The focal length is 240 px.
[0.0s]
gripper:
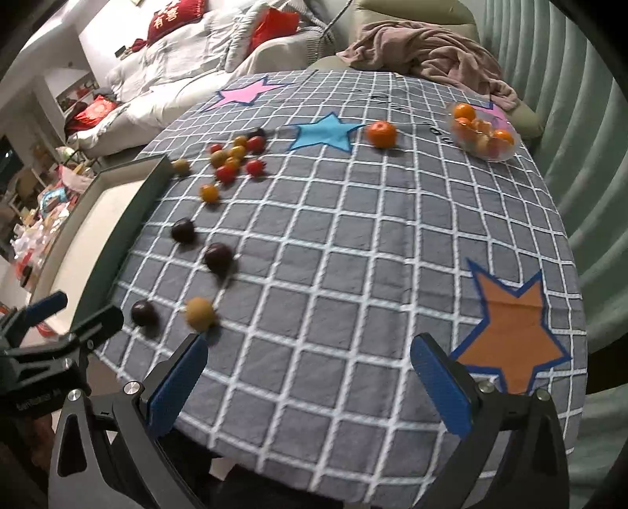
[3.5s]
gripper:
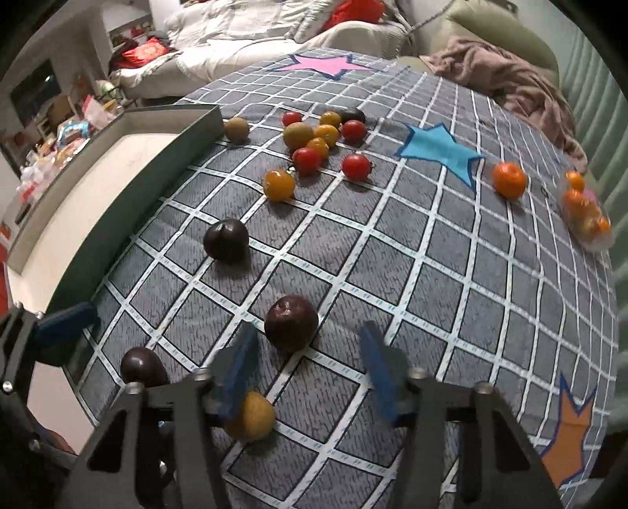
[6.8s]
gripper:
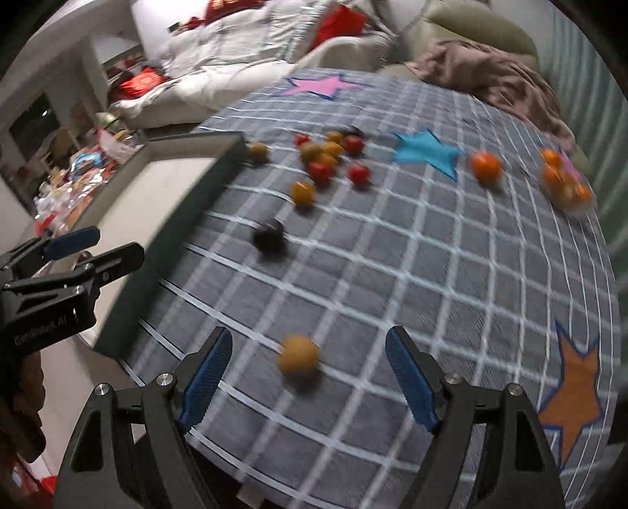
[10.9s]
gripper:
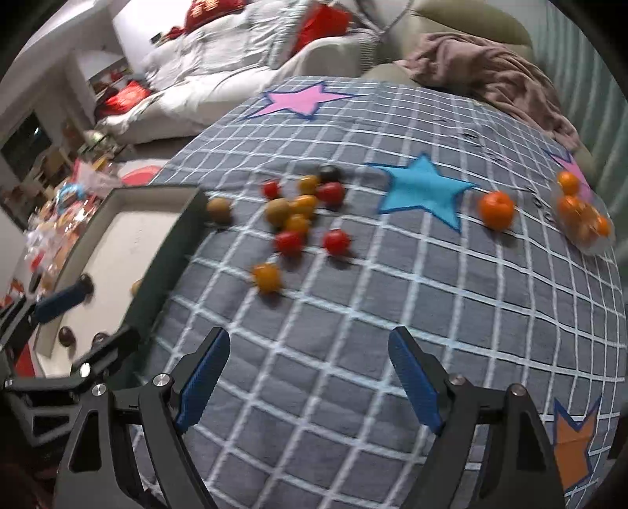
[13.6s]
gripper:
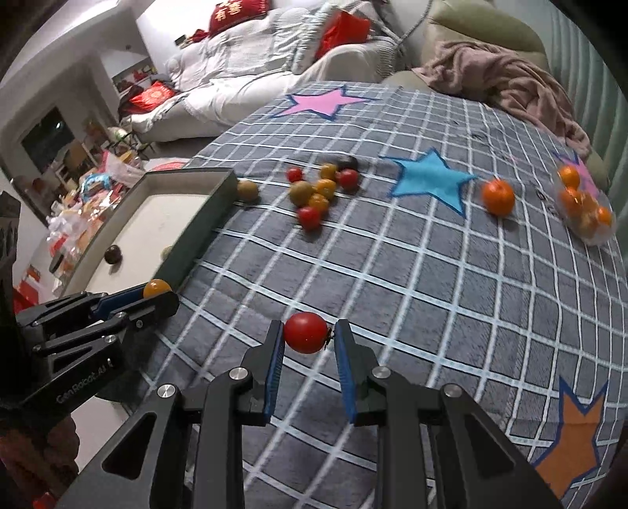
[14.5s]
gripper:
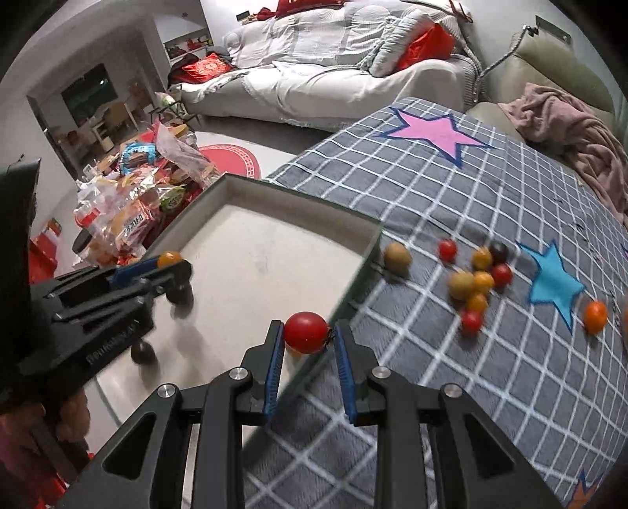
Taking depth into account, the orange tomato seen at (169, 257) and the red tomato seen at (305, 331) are 12.3 centimetres apart.
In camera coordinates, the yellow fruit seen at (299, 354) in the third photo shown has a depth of 13.2 centimetres.
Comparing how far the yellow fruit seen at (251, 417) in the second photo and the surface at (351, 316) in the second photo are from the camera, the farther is the surface at (351, 316) in the second photo.
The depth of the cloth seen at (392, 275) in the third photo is 17.5 centimetres.
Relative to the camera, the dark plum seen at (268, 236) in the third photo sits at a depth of 18.6 centimetres.
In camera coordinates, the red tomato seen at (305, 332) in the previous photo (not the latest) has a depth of 11.1 centimetres.
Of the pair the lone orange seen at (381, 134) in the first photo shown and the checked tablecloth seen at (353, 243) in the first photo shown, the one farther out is the lone orange.
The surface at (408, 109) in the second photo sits 25.1 centimetres from the camera.
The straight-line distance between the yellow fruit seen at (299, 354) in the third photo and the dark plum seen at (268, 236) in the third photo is 9.5 centimetres.
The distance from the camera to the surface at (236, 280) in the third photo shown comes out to 18.8 centimetres.
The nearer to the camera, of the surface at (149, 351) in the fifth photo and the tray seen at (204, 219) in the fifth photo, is the surface at (149, 351) in the fifth photo.
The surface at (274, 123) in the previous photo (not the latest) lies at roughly 39.4 centimetres from the camera.
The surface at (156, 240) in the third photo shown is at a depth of 18.7 centimetres.
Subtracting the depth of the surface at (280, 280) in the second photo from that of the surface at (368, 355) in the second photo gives -3.9 centimetres.
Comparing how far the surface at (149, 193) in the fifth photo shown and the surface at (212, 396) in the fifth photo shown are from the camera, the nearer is the surface at (212, 396) in the fifth photo shown.
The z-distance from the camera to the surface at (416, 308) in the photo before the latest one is 16.6 centimetres.
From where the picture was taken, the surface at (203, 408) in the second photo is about 6.3 centimetres away.
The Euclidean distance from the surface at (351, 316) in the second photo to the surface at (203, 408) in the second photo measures 9.0 centimetres.
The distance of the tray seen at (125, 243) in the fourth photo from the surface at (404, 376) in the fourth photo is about 32.8 centimetres.
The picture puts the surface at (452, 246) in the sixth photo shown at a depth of 20.2 centimetres.
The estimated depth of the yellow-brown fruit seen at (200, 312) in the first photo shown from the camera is 16.9 centimetres.
